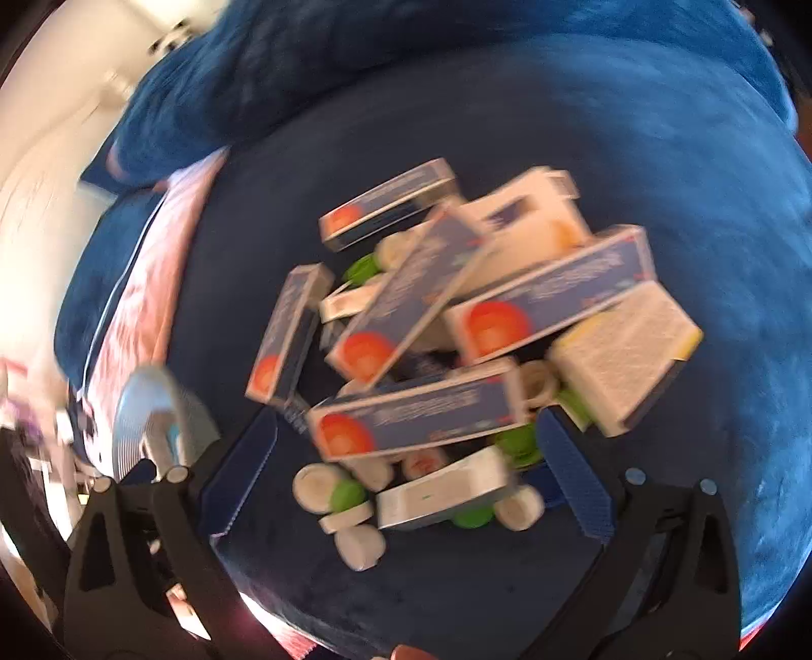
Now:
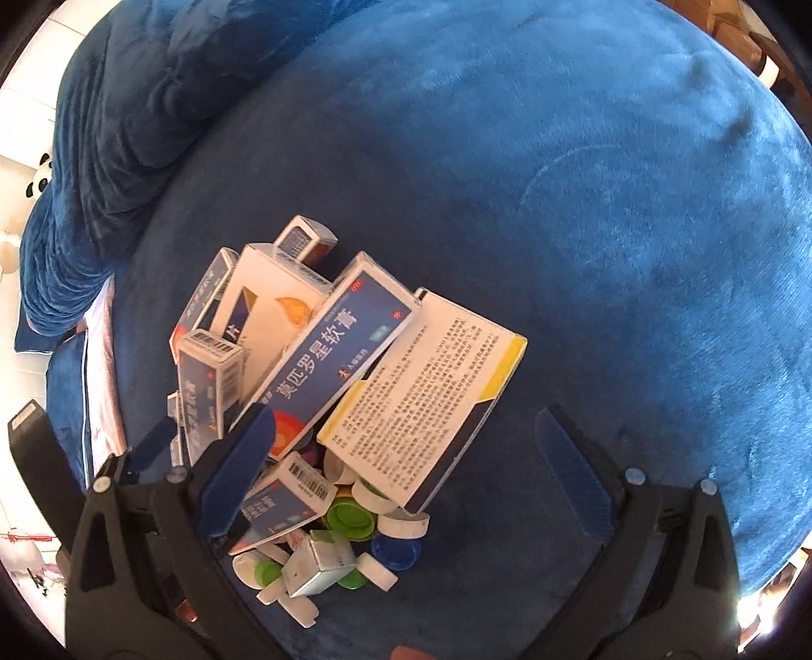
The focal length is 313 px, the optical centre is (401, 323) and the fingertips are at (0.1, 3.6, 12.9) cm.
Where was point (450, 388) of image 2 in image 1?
[659, 342]
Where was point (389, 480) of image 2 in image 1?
[614, 394]
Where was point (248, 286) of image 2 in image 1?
[535, 197]
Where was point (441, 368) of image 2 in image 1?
[655, 327]
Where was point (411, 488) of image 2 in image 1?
[625, 407]
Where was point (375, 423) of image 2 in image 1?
[609, 347]
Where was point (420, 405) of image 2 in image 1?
[641, 346]
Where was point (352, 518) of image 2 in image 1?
[516, 446]
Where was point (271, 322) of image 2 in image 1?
[538, 236]
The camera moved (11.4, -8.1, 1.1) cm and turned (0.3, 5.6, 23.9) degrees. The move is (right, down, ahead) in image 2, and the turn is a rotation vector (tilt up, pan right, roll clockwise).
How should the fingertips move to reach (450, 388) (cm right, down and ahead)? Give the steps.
In image 1: (659, 342)
Lens distortion: too large to triangulate
Estimated depth: about 14.6 cm
Right of the camera = (x - centre x) * depth / focal length = (450 - 401) * 14.6 / 313 = 2.3 cm
Down from the camera = (y - centre y) * depth / focal length = (388 - 323) * 14.6 / 313 = 3.0 cm
Offset = (right, down, depth) - fingertips = (2.3, 3.0, 14.6) - (0.1, 3.6, 12.9) = (2.2, -0.6, 1.7) cm
Between the fingers? no
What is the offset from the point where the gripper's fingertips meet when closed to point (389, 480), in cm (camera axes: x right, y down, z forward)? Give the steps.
In image 1: (614, 394)
Lens distortion: too large to triangulate
Estimated depth: about 13.6 cm
Right of the camera: about -0.6 cm
Down from the camera: about 7.5 cm
Offset = (right, down, depth) - fingertips = (-0.6, 7.5, 13.6) - (0.1, 3.6, 12.9) = (-0.7, 3.9, 0.7) cm
Between the fingers? no
